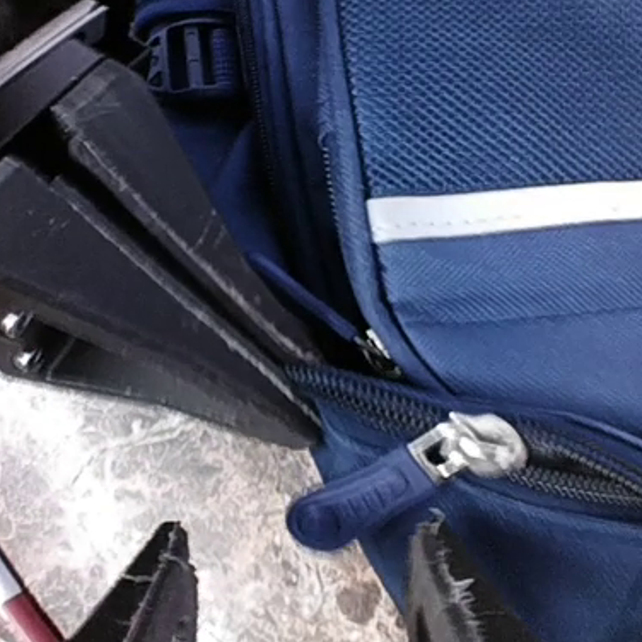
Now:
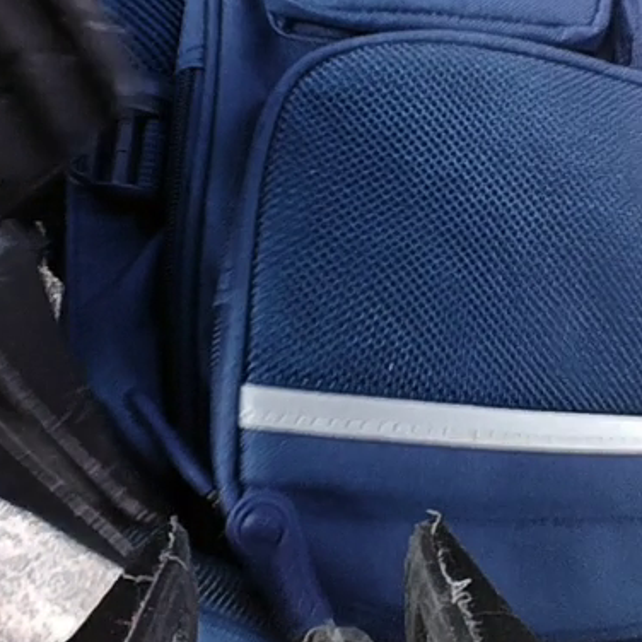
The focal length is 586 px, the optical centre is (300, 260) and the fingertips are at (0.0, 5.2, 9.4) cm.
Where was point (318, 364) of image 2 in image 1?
[440, 168]
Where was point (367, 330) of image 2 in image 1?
[480, 127]
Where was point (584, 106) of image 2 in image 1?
out of view
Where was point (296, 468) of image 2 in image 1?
[442, 274]
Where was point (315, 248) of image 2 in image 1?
[405, 61]
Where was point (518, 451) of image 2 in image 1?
out of view
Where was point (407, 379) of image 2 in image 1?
[533, 168]
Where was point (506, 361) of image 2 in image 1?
[623, 136]
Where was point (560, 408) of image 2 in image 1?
out of view
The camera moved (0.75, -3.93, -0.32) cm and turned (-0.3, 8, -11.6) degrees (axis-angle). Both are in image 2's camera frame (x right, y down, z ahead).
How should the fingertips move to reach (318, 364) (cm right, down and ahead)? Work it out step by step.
Match in image 1: (440, 168)
Lens distortion: small
Corrected for the turn = (440, 168) rotated by (0.3, -8, 11.6) degrees = (372, 188)
Parallax in y = 188 − 364 = -176 px
Pixels from centre = 188 − 260 = -72 px
Depth = (focal length × move down − pixels from centre × move ahead) ÷ parallax = (586 × (-3.93) − (-72) × (-0.32)) ÷ (-176) = (-2302.98 − 23.04) ÷ (-176) = -2326.02 ÷ (-176) = 13.2 cm
Right of the camera = (x − centre x) × depth ÷ focal length = (318 − 300) × 13.2 ÷ 586 = 0.4 cm
Down from the camera = (y − centre y) × depth ÷ focal length = (364 − 260) × 13.2 ÷ 586 = 2.3 cm
From the fingertips = (right, down, depth) − fingertips = (0.4, 2.3, 13.2) − (0.0, 5.2, 9.4) = (0.4, -2.9, 3.8) cm
Would closing now pinch that exact spot? no
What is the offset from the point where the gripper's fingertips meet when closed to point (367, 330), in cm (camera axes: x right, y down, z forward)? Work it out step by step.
Match in image 1: (480, 127)
Lens distortion: small
Corrected for the turn = (480, 127) rotated by (0.3, -8, 11.6) degrees = (417, 158)
Parallax in y = 158 − 330 = -172 px
Pixels from centre = 158 − 260 = -102 px
Depth = (focal length × move down − pixels from centre × move ahead) ÷ parallax = (586 × (-3.93) − (-102) × (-0.32)) ÷ (-172) = (-2302.98 − 32.64) ÷ (-172) = -2335.62 ÷ (-172) = 13.6 cm
Right of the camera = (x − centre x) × depth ÷ focal length = (367 − 300) × 13.6 ÷ 586 = 1.6 cm
Down from the camera = (y − centre y) × depth ÷ focal length = (330 − 260) × 13.6 ÷ 586 = 1.6 cm
From the fingertips = (right, down, depth) − fingertips = (1.6, 1.6, 13.6) − (0.0, 5.2, 9.4) = (1.6, -3.6, 4.2) cm
Would closing now pinch that exact spot? no
